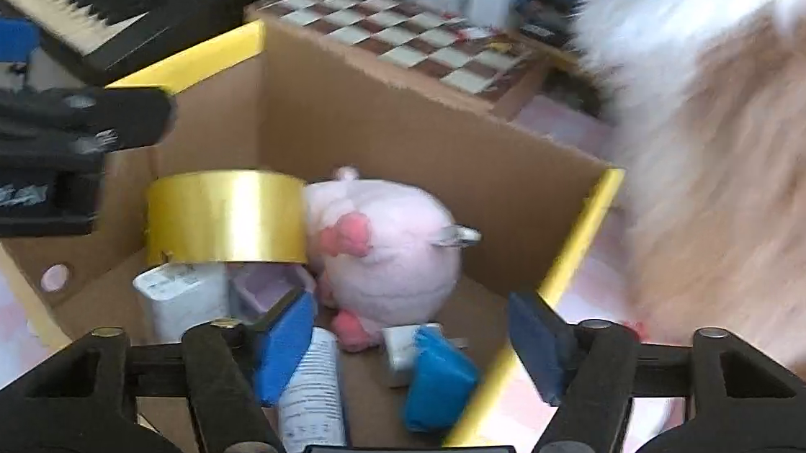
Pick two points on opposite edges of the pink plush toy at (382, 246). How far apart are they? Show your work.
Physical size ~ 7.6 cm
Edges: (317, 275), (452, 216)
Apparent size = sqrt((452 - 317)**2 + (275 - 216)**2) = 147 px
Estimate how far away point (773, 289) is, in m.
0.243
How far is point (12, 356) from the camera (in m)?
0.229
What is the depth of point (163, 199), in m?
0.237
